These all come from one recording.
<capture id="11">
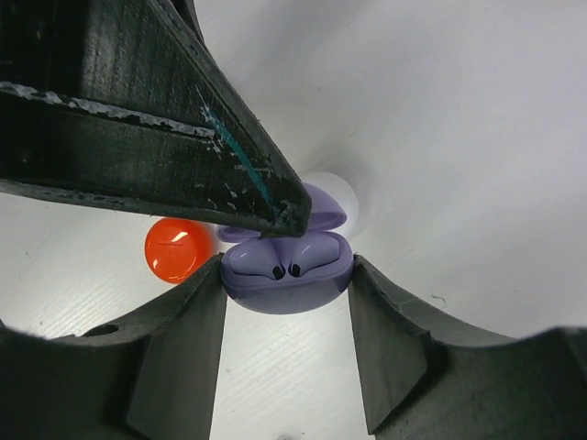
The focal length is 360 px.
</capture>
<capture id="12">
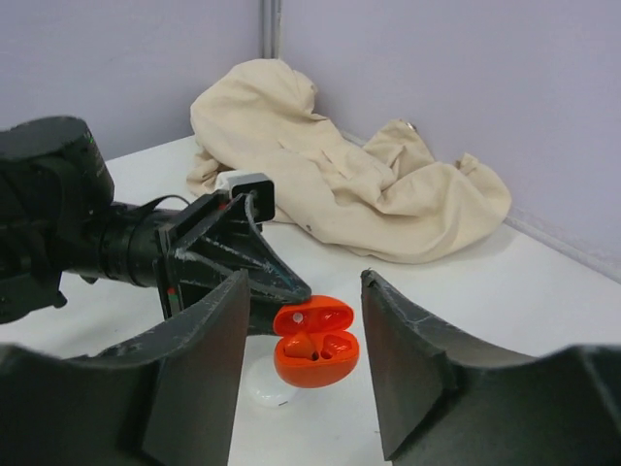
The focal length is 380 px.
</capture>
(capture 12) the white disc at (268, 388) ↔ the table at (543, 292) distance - 36.6 cm
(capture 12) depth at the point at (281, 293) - 21.6 cm
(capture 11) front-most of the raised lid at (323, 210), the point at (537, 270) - The raised lid at (323, 210)
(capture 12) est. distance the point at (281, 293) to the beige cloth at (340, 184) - 37.3 cm
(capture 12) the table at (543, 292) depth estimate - 47.5 cm
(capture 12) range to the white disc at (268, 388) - 33.8 cm
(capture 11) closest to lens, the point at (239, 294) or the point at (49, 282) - The point at (239, 294)
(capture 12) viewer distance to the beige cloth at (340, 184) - 56.8 cm
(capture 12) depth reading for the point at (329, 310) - 21.6 cm
